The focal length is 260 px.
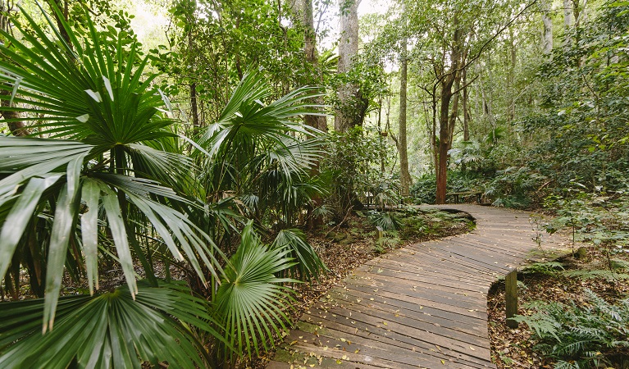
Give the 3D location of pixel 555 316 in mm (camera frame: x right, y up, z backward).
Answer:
(2354, -1285, -2527)

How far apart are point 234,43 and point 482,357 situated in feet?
14.8

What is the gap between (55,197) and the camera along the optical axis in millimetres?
1131

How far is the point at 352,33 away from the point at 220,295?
754 cm

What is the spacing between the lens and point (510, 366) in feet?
7.33

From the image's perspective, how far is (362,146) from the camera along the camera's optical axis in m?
5.48

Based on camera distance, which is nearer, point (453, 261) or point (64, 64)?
point (64, 64)

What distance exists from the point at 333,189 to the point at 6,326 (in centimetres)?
502

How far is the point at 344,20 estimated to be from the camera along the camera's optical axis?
7.37m

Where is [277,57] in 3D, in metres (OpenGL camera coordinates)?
(-0.56, 1.92, -3.92)

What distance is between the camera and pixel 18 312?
0.90m

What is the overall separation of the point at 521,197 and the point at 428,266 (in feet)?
21.0

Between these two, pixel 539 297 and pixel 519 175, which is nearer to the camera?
pixel 539 297

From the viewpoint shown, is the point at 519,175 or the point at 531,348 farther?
the point at 519,175

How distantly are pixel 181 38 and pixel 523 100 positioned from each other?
534 inches

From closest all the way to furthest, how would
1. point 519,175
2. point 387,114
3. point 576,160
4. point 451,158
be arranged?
point 576,160 < point 519,175 < point 451,158 < point 387,114

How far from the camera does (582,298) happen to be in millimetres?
3012

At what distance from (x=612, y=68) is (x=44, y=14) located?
4962 millimetres

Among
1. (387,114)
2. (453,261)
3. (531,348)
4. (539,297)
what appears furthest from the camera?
(387,114)

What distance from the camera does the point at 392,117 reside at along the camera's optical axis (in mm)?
21062

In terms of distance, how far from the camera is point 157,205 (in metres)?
1.04

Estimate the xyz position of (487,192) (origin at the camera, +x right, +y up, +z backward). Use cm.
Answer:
(588, -26, -880)

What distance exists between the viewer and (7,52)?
3.17 ft
